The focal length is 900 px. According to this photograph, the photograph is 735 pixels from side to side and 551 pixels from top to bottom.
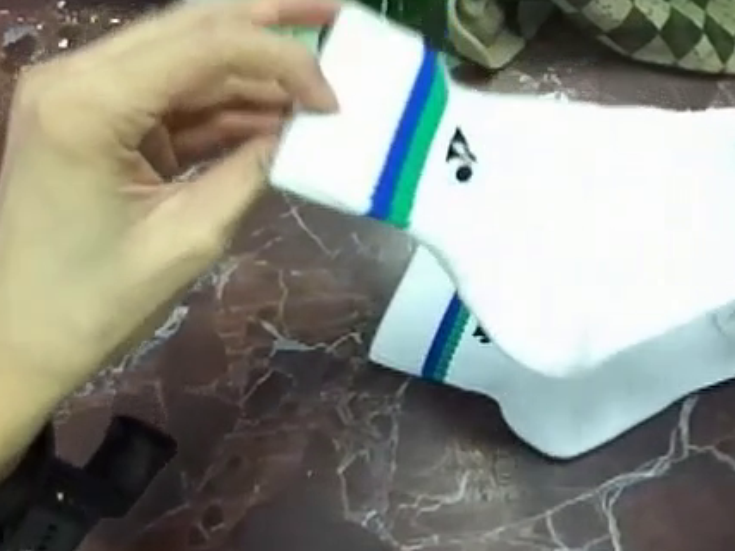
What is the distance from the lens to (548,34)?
519 mm

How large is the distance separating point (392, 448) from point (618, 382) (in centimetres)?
11.9

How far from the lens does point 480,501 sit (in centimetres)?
45.0

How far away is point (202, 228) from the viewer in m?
0.275

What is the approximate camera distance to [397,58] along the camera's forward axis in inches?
12.21

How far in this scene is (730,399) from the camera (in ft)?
1.484

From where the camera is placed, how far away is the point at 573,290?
31.2 centimetres

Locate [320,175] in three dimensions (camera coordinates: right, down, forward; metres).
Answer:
(-0.013, -0.030, 0.278)

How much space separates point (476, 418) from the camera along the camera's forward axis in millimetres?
463

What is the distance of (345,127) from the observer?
28.8cm

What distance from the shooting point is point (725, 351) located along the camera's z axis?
17.37 inches

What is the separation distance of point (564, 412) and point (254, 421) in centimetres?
15.5

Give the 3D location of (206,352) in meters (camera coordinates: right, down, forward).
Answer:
(-0.079, 0.039, 0.484)

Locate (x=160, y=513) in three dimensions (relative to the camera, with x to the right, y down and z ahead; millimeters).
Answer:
(-96, 114, 461)
